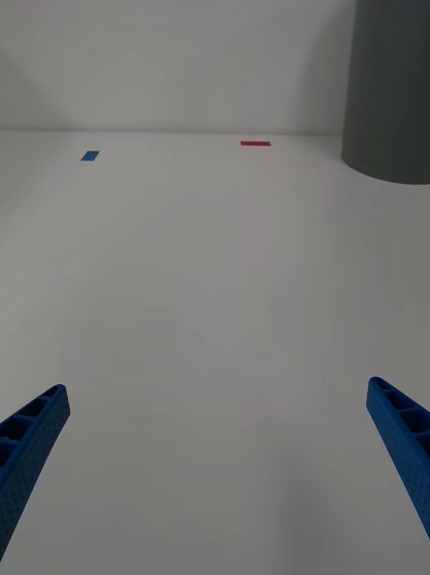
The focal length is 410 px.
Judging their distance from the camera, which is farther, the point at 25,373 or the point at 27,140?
the point at 27,140

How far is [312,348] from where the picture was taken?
0.29 metres

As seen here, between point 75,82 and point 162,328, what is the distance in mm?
472

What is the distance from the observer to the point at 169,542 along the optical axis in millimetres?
197

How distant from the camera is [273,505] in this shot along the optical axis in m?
0.21

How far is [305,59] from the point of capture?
565mm

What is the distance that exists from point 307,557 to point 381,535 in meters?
0.04

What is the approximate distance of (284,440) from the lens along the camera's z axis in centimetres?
23.5

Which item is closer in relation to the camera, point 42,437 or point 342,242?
point 42,437

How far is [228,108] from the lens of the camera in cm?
61.0

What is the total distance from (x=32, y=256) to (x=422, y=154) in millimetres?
444

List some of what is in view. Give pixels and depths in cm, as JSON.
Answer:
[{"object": "gray bin", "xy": [414, 69], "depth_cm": 41.3}]

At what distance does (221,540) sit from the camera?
0.20 m

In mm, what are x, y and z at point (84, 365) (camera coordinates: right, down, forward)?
(-90, 54, 280)

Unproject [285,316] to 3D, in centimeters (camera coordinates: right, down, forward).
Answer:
(5.5, 2.2, 31.7)

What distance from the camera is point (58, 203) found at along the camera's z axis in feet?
1.50

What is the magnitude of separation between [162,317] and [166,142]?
37.3cm

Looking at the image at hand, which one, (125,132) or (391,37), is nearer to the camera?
(391,37)
